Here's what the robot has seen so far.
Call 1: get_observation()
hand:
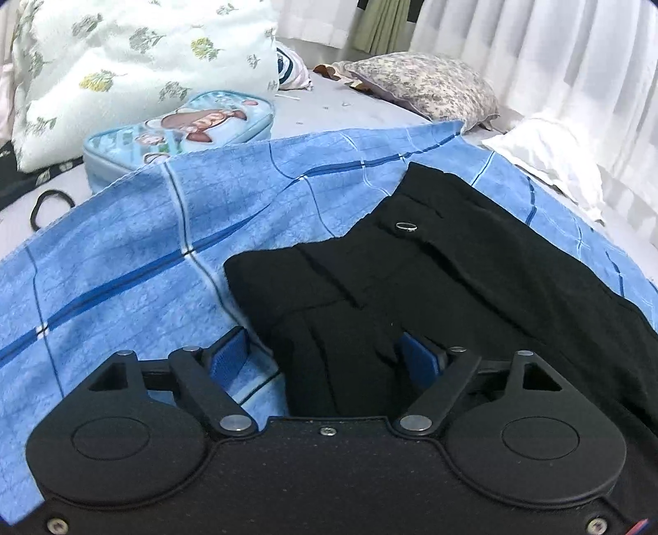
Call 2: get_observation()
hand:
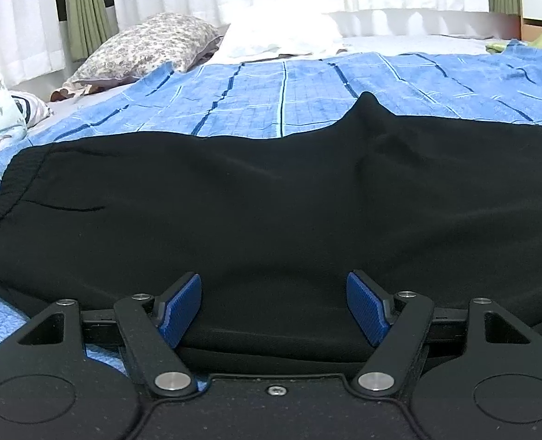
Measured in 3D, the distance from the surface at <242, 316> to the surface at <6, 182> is 11.2 inches.
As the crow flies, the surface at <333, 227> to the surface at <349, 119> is 5.7 inches.
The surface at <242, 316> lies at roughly 5.7 inches from the camera.
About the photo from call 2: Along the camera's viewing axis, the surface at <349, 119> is 11.8 inches out.
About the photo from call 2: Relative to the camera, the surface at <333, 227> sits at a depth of 7.7 inches.
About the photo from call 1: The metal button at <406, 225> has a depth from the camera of 9.3 inches.
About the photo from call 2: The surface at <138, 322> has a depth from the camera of 3.3 inches.
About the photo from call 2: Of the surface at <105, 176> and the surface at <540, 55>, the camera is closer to the surface at <105, 176>.
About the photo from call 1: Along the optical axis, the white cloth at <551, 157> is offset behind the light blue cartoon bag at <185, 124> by 19.0 inches.
